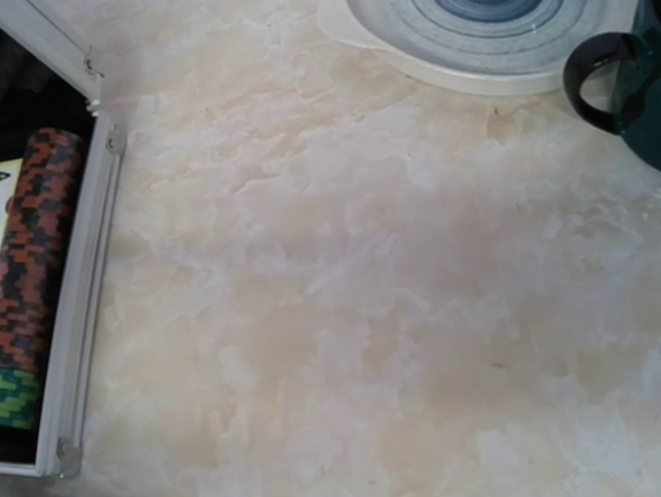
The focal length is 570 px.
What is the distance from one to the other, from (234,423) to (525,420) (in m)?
0.135

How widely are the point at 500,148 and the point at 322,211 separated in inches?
3.97

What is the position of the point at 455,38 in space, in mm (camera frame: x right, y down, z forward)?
(73, -122, 318)

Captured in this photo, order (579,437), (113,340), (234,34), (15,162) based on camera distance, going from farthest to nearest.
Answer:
(234,34) → (15,162) → (113,340) → (579,437)

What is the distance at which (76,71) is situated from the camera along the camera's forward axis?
287 millimetres

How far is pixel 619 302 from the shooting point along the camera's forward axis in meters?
0.254

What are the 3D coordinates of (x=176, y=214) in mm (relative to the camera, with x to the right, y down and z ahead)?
(-87, -19, 317)

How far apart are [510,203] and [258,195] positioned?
0.134 m

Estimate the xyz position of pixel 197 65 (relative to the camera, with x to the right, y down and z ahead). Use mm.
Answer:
(-87, -120, 360)

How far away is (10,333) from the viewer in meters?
0.257

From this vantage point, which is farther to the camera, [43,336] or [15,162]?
[15,162]

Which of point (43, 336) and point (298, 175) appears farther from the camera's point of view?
point (298, 175)

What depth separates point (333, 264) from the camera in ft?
0.943

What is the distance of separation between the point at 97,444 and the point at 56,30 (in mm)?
217

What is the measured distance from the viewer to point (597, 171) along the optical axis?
282 mm

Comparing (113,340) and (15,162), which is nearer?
(113,340)

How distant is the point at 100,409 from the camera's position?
0.278 meters

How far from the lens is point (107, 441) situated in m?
0.271

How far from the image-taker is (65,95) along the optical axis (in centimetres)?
31.0

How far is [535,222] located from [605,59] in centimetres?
8.6

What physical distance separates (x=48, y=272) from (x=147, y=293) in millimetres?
54

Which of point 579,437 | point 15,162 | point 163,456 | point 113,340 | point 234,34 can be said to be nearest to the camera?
point 579,437

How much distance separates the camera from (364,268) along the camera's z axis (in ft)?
0.932
